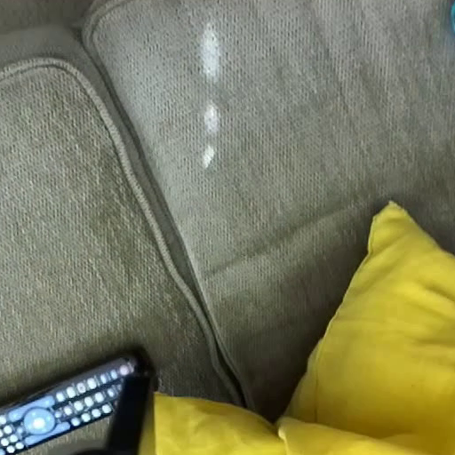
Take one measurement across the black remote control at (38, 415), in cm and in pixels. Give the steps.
True size ~ 4.4 cm
Edge pixels: (30, 394), (47, 440)
Size in the image = sqrt((47 - 30)**2 + (440 - 394)**2) = 49 px
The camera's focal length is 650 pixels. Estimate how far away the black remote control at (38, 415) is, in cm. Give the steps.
Distance from the camera = focal length * true size / size in the image = 650 * 4.4 / 49 = 58.4 cm
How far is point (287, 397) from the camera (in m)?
0.591
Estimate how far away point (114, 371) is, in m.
0.551
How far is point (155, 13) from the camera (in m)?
0.493
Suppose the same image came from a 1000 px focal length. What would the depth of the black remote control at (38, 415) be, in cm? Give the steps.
Distance from the camera = focal length * true size / size in the image = 1000 * 4.4 / 49 = 89.8 cm
